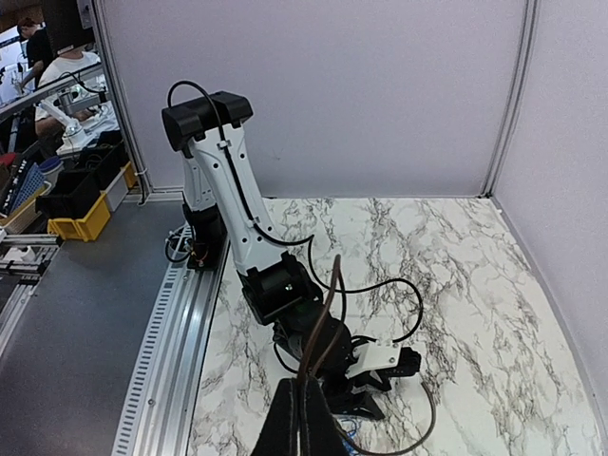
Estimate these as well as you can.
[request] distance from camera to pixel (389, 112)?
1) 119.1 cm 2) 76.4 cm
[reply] 2
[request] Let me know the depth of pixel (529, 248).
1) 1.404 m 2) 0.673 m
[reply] 2
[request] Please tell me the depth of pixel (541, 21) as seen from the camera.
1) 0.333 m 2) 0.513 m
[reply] 2
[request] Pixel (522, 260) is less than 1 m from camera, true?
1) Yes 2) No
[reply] 1
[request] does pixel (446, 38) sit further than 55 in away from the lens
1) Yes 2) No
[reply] 2
